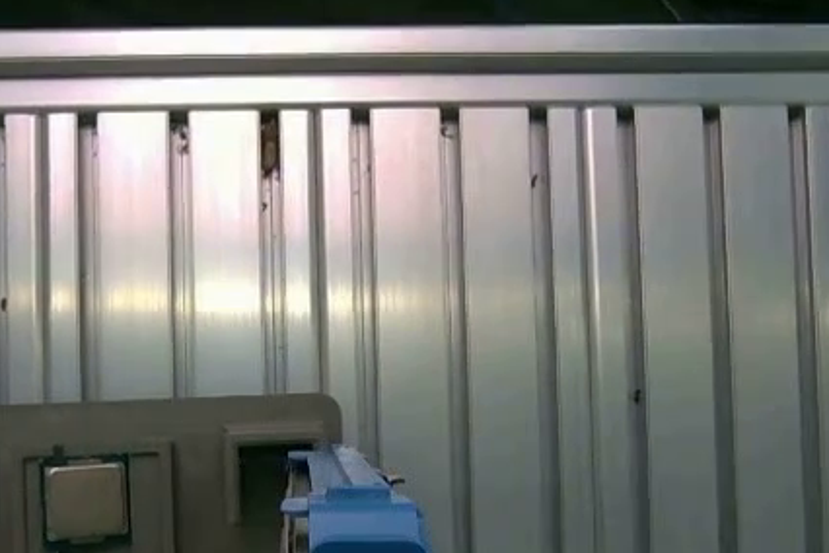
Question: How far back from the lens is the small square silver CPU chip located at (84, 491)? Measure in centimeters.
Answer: around 31.6 centimeters

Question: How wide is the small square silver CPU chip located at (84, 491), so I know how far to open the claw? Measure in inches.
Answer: around 1.2 inches

